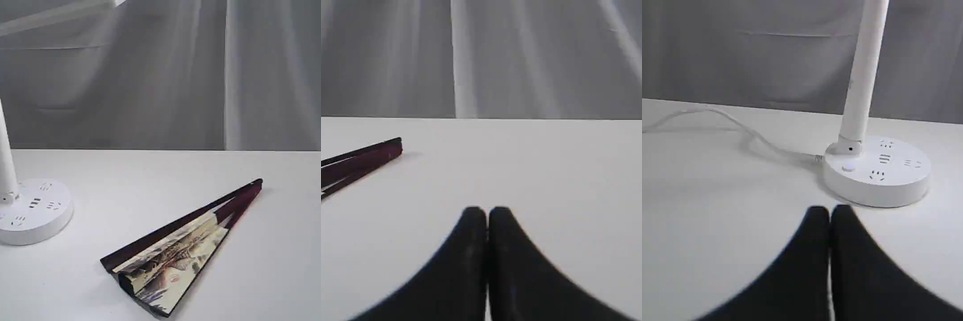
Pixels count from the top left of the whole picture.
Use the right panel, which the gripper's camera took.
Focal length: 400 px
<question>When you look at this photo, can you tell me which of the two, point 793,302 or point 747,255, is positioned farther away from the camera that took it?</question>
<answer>point 747,255</answer>
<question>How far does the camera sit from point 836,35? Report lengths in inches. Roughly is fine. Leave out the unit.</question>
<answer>57</answer>
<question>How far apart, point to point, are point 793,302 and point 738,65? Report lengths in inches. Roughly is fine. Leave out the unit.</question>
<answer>61</answer>
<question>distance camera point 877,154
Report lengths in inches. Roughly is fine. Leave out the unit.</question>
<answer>21</answer>
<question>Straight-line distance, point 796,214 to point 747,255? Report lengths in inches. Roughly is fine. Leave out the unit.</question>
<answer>3</answer>
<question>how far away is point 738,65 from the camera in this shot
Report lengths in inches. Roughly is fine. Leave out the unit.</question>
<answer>61</answer>
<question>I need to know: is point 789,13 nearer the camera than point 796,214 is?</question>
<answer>no</answer>
